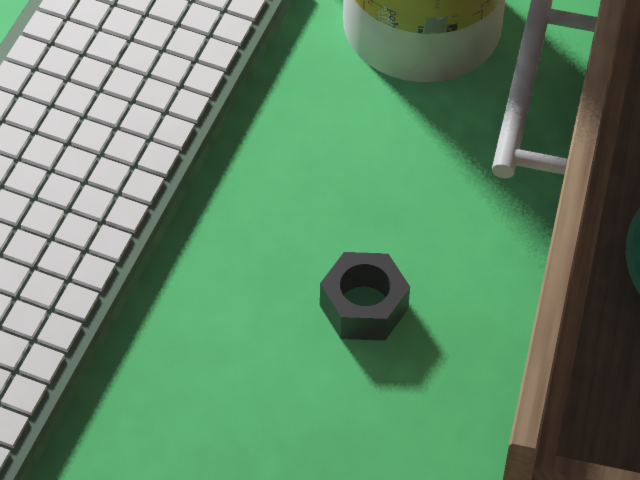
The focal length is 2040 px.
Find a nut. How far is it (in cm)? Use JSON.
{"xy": [370, 276], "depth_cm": 101.9}
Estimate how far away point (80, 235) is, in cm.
102.3
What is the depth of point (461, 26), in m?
1.071
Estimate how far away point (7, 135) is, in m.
1.059
